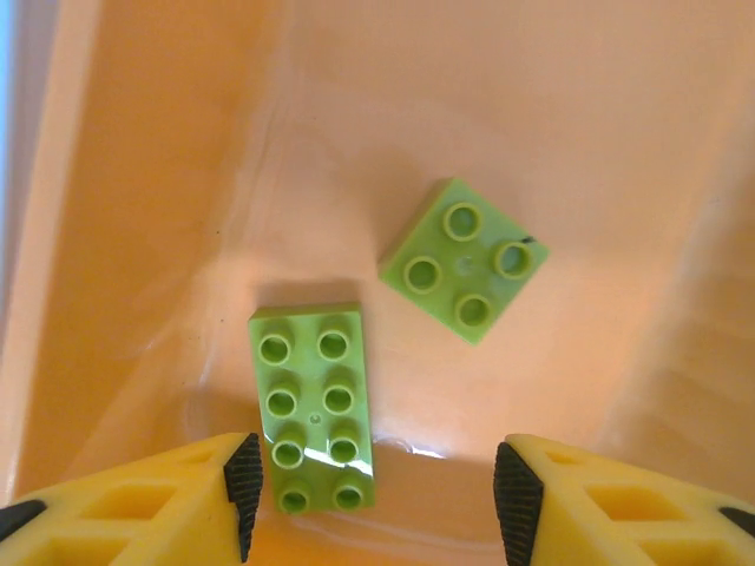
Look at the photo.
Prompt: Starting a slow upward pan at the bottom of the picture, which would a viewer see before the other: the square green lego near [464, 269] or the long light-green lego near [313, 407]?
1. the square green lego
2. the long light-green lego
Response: 2

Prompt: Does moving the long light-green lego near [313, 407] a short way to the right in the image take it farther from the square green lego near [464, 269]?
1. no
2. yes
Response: 1

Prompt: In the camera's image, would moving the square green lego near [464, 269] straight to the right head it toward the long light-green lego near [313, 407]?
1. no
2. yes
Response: 1

